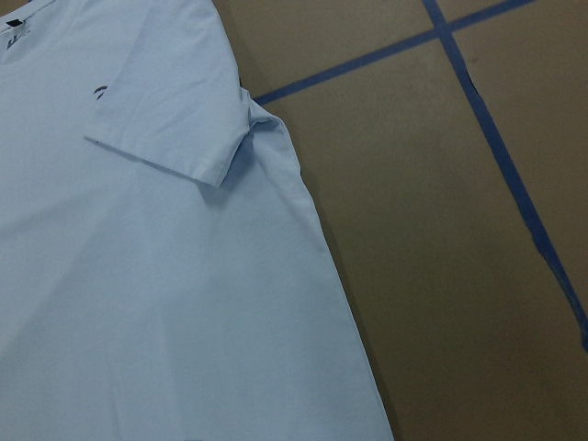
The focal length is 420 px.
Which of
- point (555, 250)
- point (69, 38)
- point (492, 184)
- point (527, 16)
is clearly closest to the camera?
point (555, 250)

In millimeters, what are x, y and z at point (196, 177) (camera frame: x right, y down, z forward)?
(-84, -35, 363)

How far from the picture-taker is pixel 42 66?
46.2cm

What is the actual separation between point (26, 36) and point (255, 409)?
0.481 m

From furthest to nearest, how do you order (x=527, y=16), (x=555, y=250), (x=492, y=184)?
(x=527, y=16) → (x=492, y=184) → (x=555, y=250)

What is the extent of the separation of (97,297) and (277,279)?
160mm

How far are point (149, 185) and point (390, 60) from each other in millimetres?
234

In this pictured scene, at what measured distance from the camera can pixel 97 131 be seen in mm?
411

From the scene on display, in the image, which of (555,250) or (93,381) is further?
(93,381)

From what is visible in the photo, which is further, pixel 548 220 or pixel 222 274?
pixel 222 274

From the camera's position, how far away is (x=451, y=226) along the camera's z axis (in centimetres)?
30.2

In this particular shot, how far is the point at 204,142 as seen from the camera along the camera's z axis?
0.368 metres

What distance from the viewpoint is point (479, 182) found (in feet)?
1.000

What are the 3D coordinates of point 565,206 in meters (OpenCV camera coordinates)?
(0.182, -0.009, 0.286)

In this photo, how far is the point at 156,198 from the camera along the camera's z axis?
373mm

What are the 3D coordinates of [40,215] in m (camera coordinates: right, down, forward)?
(-0.241, -0.003, 0.402)

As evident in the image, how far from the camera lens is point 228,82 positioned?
0.380 metres

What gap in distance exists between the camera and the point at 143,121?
400 millimetres

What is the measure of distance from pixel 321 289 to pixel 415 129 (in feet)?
0.471

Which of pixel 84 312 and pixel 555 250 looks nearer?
pixel 555 250

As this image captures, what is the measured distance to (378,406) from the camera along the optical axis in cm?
28.1

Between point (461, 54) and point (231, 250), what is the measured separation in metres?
0.240

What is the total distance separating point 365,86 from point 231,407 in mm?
270
